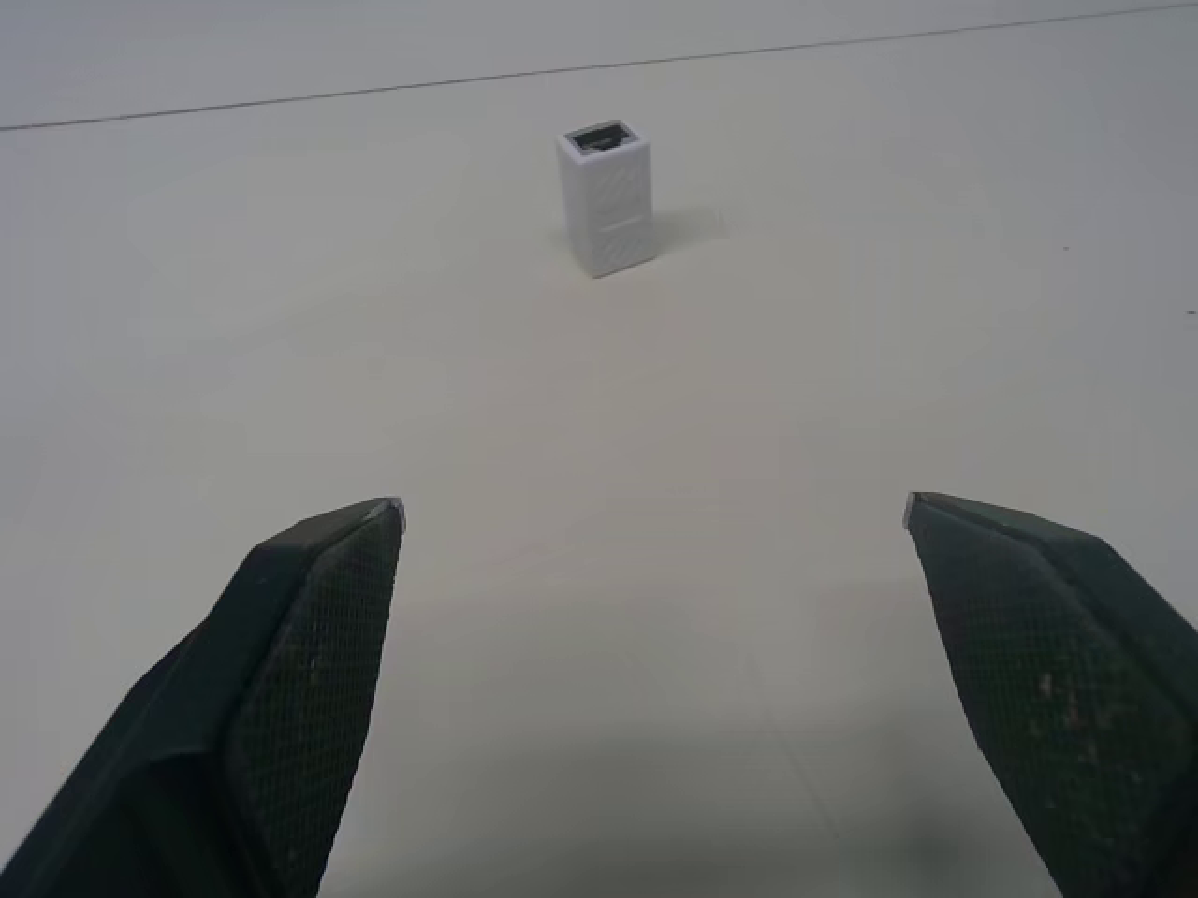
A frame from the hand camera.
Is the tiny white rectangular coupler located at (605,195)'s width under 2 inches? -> yes
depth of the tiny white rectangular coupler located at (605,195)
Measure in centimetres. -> Around 19.3 centimetres.
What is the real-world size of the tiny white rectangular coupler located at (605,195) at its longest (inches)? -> I'd guess 1.6 inches.
